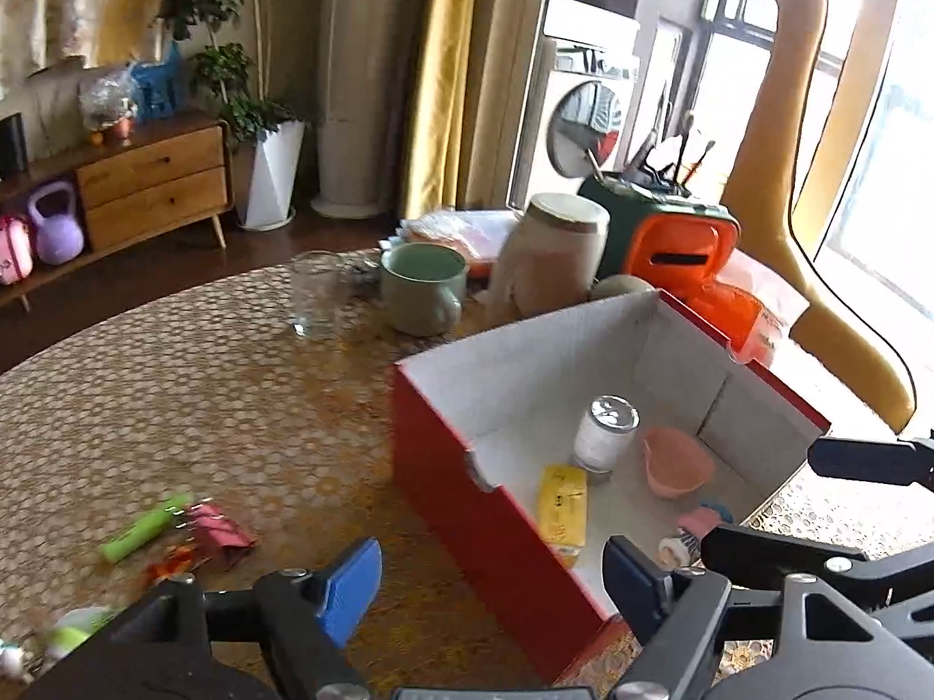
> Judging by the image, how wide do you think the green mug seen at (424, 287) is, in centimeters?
8.4 centimeters
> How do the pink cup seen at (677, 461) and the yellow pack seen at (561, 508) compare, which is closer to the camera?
the yellow pack
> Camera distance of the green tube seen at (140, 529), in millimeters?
297 millimeters
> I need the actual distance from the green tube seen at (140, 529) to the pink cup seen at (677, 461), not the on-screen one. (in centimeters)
42.3 centimeters
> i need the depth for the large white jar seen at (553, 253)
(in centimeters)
48.7 centimeters
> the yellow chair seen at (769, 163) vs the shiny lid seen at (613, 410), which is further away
the yellow chair
